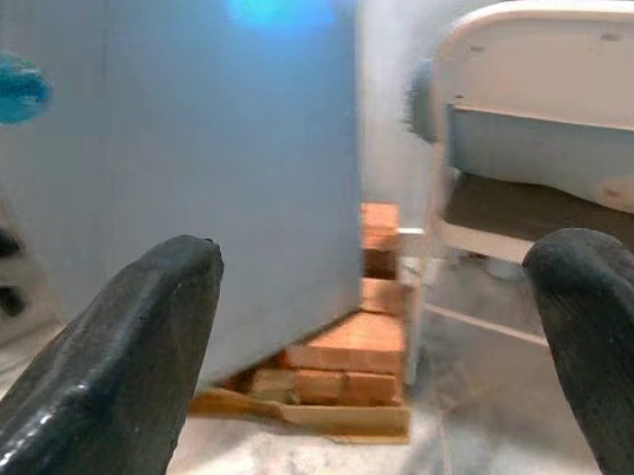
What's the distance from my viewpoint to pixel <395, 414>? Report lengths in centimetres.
85.6 centimetres.

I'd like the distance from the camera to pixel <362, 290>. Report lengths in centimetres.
87.5 centimetres.

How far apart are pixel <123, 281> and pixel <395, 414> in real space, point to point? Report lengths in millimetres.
858 millimetres.

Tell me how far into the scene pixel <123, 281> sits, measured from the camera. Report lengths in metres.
0.075 metres.

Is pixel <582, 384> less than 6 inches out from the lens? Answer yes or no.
Yes.

